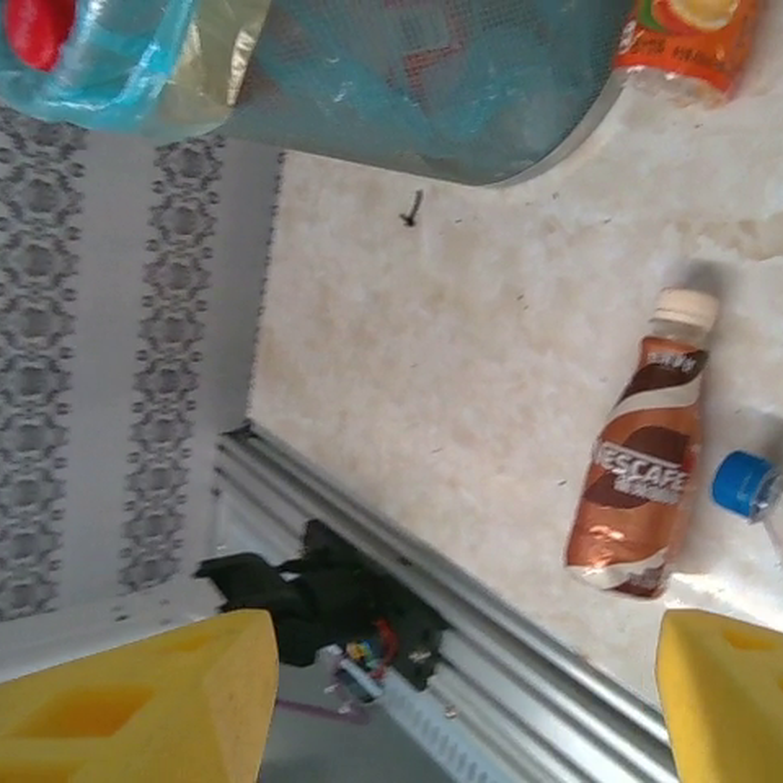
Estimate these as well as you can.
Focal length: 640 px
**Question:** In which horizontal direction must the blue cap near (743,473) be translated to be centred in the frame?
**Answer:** left

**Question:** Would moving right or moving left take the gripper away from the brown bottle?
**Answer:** left

